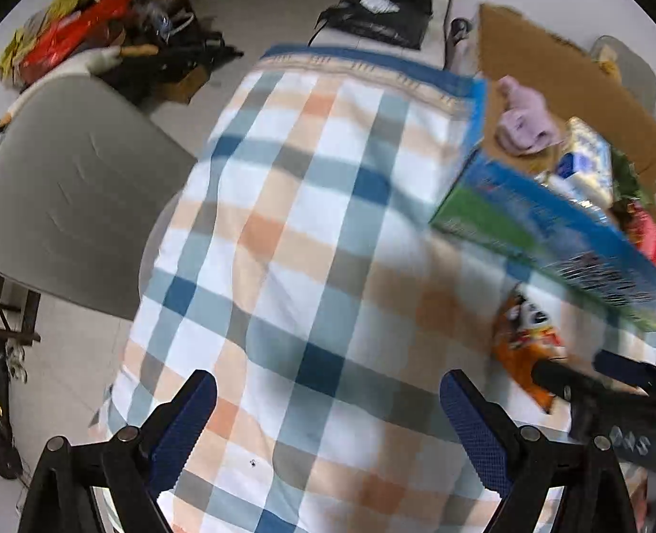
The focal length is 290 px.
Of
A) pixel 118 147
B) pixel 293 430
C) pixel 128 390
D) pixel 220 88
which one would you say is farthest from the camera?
pixel 220 88

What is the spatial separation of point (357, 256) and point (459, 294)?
0.085m

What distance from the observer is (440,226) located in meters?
0.216

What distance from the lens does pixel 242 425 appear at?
0.185m

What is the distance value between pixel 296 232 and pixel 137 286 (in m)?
0.524

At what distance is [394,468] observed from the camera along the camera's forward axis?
0.166 m

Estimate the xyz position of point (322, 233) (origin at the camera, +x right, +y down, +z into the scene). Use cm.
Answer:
(-0.4, -2.5, 22.2)

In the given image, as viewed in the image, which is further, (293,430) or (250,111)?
(250,111)

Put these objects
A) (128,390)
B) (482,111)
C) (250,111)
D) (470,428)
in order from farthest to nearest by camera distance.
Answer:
1. (250,111)
2. (128,390)
3. (482,111)
4. (470,428)

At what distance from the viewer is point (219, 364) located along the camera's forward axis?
200 mm

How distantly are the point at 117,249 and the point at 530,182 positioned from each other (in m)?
0.653

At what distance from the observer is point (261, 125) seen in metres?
0.257

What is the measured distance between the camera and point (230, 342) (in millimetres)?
204

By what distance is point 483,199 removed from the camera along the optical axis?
6.17 inches

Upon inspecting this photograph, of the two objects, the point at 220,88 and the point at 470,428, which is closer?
the point at 470,428

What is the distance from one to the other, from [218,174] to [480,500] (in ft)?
1.199

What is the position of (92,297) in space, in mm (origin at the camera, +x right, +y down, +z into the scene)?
(-461, 50, 433)

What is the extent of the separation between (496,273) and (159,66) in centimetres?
159.5

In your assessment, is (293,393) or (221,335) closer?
(293,393)

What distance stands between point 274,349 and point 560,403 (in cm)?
25.2

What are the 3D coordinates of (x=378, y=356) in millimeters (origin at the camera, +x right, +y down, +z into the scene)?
(35, 62, 195)

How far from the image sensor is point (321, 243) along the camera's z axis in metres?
0.220

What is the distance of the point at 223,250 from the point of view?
0.739ft
